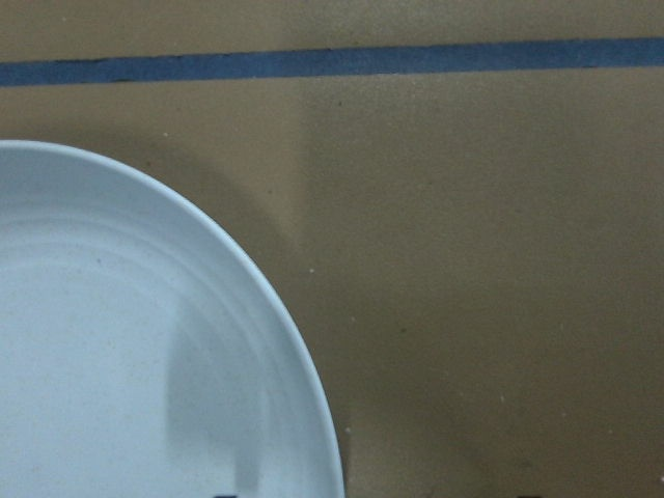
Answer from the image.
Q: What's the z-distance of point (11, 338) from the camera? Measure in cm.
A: 17.2
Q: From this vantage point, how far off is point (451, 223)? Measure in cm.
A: 16.2
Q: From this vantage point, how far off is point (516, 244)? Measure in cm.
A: 15.9
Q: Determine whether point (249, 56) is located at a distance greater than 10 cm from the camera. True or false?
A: True
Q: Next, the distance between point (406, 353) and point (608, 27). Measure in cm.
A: 12.9
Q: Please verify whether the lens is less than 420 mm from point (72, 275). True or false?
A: True
